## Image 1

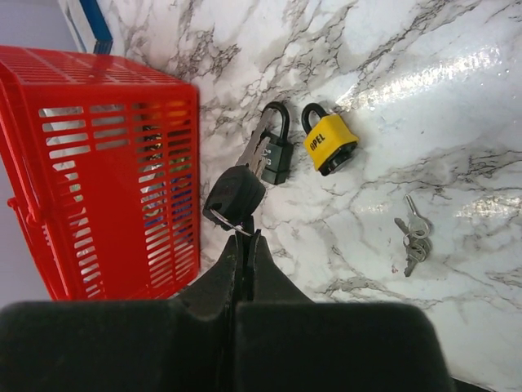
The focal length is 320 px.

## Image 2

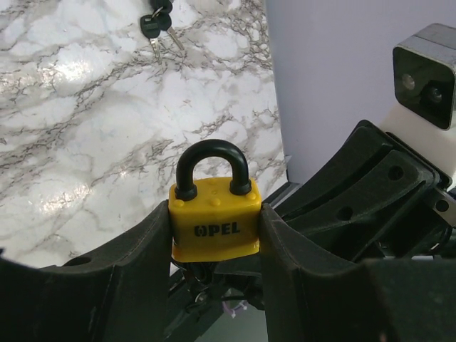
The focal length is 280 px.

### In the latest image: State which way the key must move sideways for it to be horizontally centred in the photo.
right

